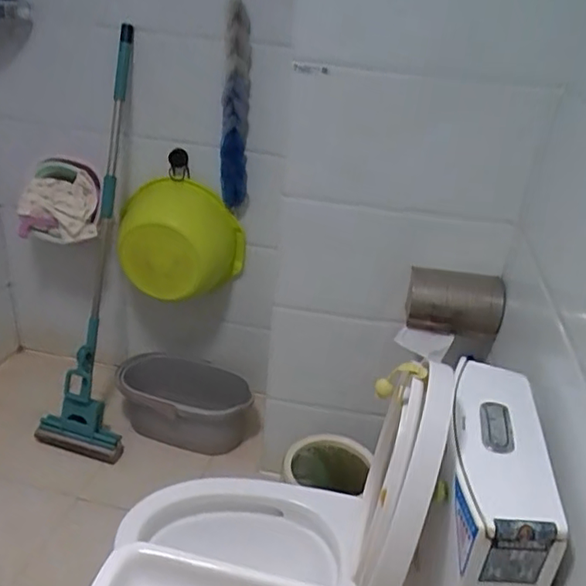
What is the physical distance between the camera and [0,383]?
2093mm

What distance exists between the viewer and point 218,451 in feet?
5.715

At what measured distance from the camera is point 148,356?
202.6cm

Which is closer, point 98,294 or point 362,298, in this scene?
point 362,298

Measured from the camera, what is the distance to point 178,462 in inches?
69.12

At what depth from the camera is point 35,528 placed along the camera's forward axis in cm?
163.4

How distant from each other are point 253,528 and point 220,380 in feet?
2.363

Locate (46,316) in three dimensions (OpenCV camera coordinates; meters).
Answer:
(-0.883, 0.085, 2.086)

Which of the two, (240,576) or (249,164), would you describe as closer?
(240,576)

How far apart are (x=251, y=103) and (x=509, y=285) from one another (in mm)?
792

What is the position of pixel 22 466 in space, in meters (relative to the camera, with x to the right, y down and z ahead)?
(-0.815, 0.524, 1.755)

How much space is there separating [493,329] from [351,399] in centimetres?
58.0

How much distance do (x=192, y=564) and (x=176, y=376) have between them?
1385 millimetres

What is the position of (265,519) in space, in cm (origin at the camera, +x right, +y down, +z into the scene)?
(-5.6, 46.1, 118.5)

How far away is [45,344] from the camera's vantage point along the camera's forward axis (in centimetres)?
209.5

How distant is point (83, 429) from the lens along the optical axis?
1.744 m

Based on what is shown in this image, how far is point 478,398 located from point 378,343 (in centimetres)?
67.2

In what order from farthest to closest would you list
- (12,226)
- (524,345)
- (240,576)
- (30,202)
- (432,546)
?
(12,226)
(30,202)
(524,345)
(432,546)
(240,576)

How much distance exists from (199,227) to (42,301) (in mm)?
788

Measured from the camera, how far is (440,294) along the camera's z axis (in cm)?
136.2

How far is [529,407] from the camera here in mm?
878

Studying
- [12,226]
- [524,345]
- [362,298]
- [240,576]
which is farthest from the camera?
[12,226]

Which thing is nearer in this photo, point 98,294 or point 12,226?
point 98,294
